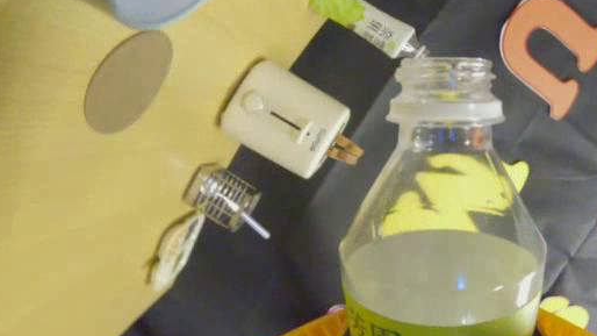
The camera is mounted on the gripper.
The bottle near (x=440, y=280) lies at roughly 3.3 inches from the camera.
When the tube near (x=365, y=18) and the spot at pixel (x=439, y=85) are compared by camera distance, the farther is the tube near (x=365, y=18).
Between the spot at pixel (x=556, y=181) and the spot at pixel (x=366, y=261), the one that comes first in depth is the spot at pixel (x=366, y=261).
